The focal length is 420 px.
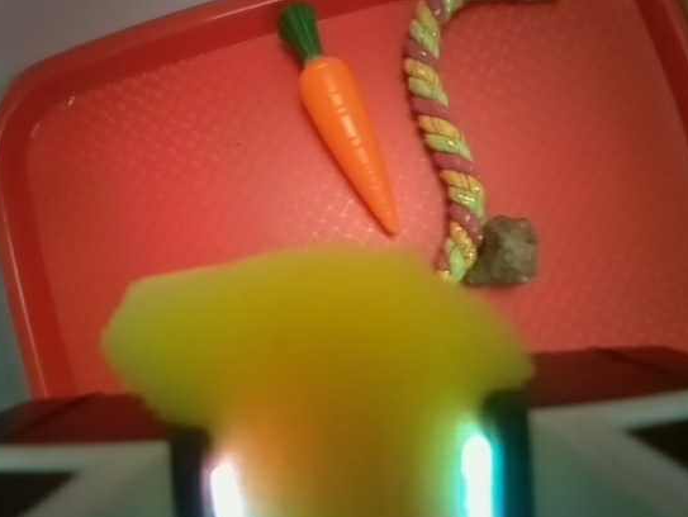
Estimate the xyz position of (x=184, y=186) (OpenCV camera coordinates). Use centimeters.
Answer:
(-8.9, -4.0, 23.1)

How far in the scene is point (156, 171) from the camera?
232mm

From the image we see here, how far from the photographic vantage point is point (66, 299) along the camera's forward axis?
0.758 feet

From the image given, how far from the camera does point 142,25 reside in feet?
0.754

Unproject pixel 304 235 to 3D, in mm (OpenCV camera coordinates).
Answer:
(-21, -13, 228)

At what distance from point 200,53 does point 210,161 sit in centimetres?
6.4

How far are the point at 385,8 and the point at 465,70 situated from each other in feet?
0.191

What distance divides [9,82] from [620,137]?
36.2 cm

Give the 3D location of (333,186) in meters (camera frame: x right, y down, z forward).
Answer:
(-0.006, -0.039, 0.230)

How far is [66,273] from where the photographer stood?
232 millimetres

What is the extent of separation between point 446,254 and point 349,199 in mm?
60

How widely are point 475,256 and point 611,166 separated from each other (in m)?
0.100

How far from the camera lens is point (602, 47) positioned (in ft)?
0.764

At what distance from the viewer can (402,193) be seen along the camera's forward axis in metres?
0.229

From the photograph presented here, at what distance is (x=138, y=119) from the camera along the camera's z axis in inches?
9.21

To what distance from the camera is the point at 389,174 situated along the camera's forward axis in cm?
23.0

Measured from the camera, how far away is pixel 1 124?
0.229 m

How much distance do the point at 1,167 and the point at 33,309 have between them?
85 millimetres
